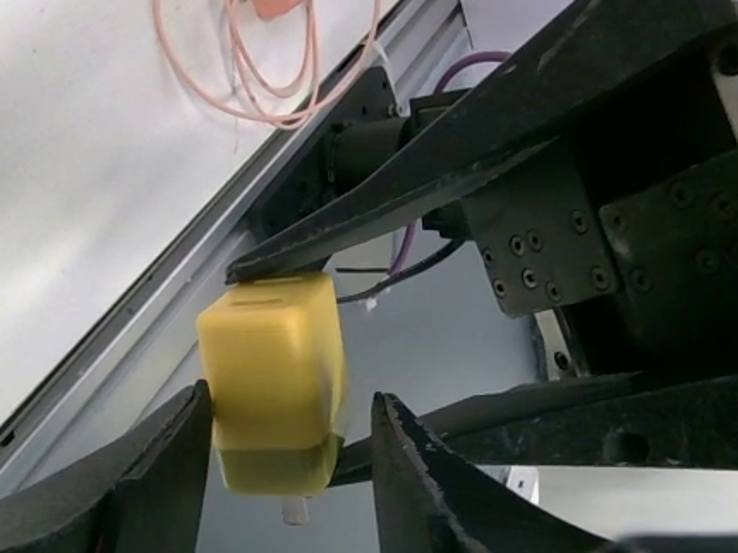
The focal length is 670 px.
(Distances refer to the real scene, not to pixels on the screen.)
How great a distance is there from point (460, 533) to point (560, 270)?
0.400ft

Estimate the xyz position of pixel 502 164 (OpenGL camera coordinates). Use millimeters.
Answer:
(30, 25, -157)

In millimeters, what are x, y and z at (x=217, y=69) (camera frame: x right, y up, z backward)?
(-88, 119, -389)

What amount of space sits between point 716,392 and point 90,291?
0.267 metres

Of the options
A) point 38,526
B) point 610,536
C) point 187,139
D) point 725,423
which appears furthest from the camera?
point 610,536

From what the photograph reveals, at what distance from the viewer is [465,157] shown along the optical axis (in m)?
0.150

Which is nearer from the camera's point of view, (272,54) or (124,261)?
(124,261)

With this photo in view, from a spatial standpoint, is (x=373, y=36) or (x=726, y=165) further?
(x=373, y=36)

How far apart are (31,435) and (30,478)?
0.019 m

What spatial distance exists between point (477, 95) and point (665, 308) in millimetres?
64

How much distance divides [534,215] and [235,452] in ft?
0.326

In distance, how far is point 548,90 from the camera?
14.2cm

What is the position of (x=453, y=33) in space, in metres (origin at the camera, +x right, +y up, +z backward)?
(0.081, 0.234, -0.674)

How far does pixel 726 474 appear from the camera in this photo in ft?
3.563

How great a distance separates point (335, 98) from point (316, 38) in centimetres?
4.2

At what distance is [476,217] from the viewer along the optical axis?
0.205 m

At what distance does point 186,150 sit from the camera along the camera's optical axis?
1.205 ft

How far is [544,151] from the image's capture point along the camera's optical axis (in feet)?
0.571

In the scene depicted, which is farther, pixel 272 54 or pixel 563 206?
pixel 272 54

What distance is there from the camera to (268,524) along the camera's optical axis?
418mm

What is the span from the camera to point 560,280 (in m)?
0.184

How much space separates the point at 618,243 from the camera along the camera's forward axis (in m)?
0.163

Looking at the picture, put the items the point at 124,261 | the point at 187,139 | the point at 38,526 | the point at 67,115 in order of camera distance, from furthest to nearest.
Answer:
the point at 187,139
the point at 124,261
the point at 67,115
the point at 38,526
